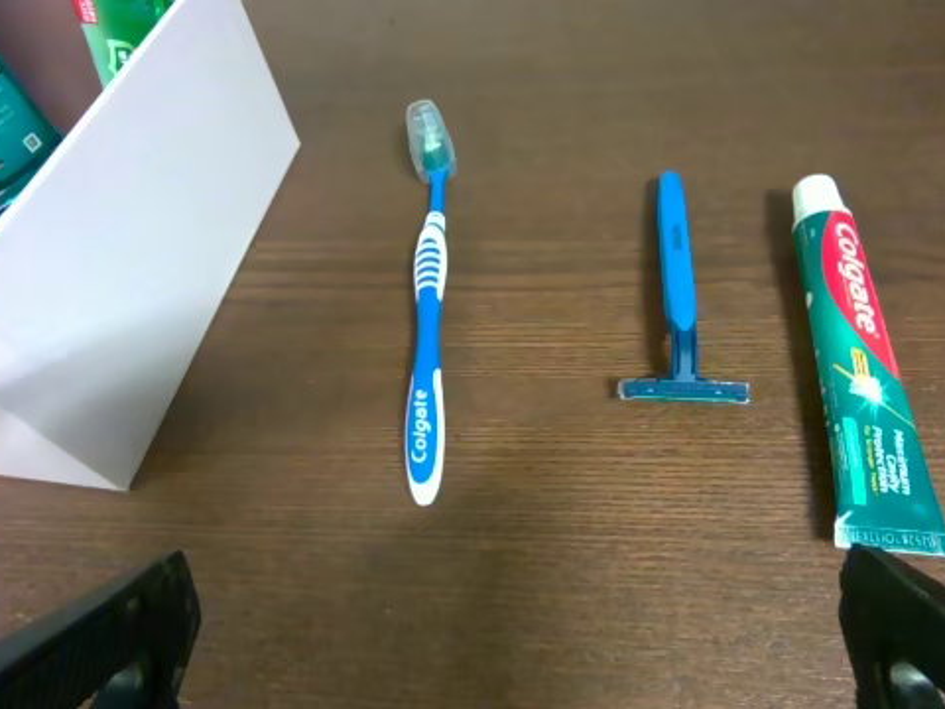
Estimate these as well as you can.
If you were aiming the camera, would you swing it right or left to put the toothpaste tube dead centre?
Right.
Suppose a fan blew on the toothpaste tube from the side that faces the centre of the picture. Which way would it get pushed, left or right?
Right.
